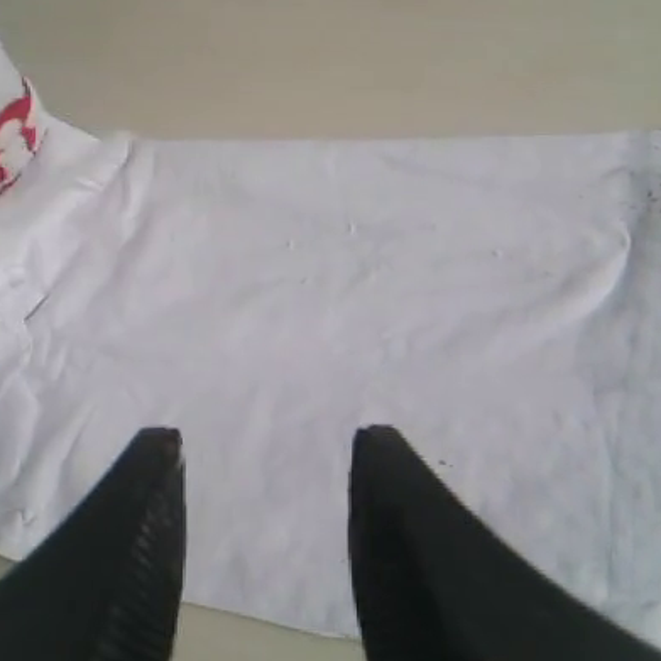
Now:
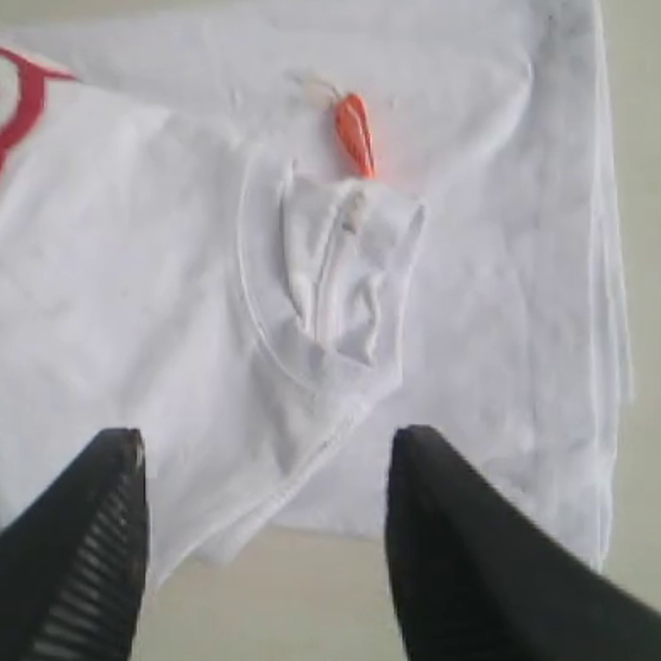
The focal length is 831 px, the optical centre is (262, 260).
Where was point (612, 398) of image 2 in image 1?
out of view
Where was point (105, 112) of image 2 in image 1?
[231, 225]
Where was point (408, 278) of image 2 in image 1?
[498, 418]
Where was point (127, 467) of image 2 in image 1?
on the gripper
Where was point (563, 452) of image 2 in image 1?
[636, 608]
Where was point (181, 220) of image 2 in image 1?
[290, 333]
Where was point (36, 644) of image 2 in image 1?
on the gripper
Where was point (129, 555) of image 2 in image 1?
on the gripper
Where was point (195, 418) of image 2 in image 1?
[285, 521]
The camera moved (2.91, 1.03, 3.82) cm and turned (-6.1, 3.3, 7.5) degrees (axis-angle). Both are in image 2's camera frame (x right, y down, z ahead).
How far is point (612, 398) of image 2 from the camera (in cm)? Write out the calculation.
Match in image 1: out of view, so can't triangulate
Estimated depth ≈ 30.9 cm
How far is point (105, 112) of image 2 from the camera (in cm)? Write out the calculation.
Match in image 1: (231, 225)
Lens distortion: small
Corrected for the turn = (231, 225) rotated by (6.1, -3.3, -7.5) degrees = (172, 143)
Parallax in x = 172 − 105 = 67 px
Pixels from centre = 172 − 262 = -90 px
Depth = (focal length × move right − pixels from centre × move ahead) / parallax = (831 × 2.91 − (-90) × 3.82) / 67 = (2418.21 − (-343.8)) / 67 = 2762.01 / 67 = 41.2 cm
